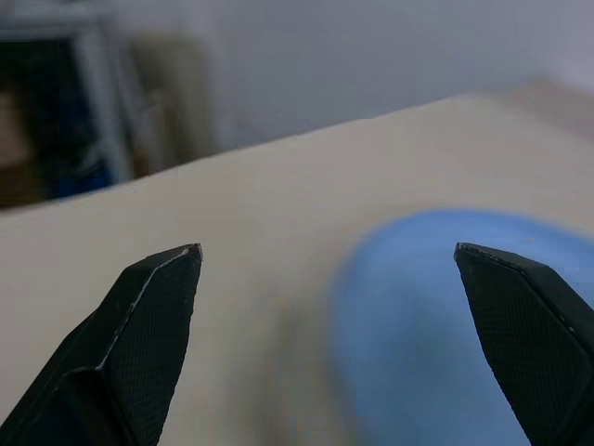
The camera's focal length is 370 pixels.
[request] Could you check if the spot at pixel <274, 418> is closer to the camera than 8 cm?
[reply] no
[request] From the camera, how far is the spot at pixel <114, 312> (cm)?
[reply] 6.5
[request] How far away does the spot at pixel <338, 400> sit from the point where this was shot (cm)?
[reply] 14.5
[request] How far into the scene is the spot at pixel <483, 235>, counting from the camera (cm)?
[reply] 22.5
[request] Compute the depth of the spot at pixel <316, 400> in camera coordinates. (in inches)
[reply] 5.7
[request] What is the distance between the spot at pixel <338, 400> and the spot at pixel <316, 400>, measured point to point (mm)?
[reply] 9
